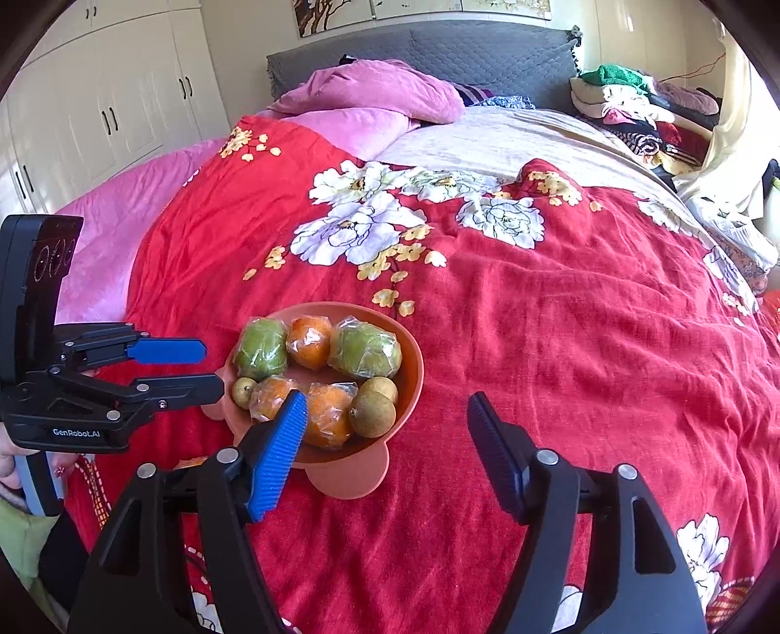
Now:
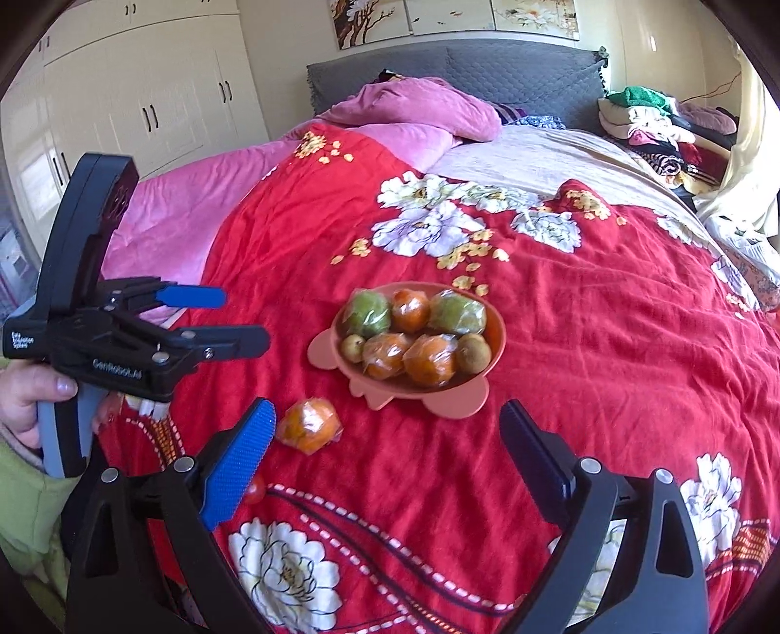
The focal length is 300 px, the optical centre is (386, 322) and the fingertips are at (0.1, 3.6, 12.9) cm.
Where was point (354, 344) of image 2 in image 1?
[242, 390]
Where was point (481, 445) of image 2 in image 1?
[378, 532]
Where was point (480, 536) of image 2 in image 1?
[375, 632]
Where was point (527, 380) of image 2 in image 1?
[449, 443]
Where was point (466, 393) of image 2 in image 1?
[359, 467]
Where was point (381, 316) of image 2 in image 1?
[273, 353]
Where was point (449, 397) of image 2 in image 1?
[337, 470]
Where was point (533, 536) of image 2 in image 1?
out of view
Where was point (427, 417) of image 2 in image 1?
[314, 491]
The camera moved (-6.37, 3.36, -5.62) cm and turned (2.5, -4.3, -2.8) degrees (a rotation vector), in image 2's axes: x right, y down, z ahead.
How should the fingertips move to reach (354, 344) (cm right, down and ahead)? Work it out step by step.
Match in image 1: (242, 390)
Lens distortion: too large to triangulate
Depth by eye ≈ 25.5 cm
Right of the camera = (x - centre x) * depth / focal length = (354 - 386) * 25.5 / 300 = -2.7 cm
Down from the camera = (y - centre y) * depth / focal length = (344 - 322) * 25.5 / 300 = 1.9 cm
From the fingertips = (right, down, depth) - fingertips = (-2.7, 1.9, 25.5) - (0.1, 3.6, 12.9) = (-2.8, -1.7, 12.6) cm
Between the fingers? no
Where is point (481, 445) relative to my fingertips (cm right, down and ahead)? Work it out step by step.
Match in image 1: (378, 532)
Lens distortion: too large to triangulate
Depth by eye ≈ 18.1 cm
Right of the camera ≈ 6.4 cm
Down from the camera ≈ 8.2 cm
From the fingertips = (right, down, depth) - fingertips = (6.4, 8.2, 18.1) - (0.1, 3.6, 12.9) = (6.3, 4.6, 5.2) cm
Between the fingers? no
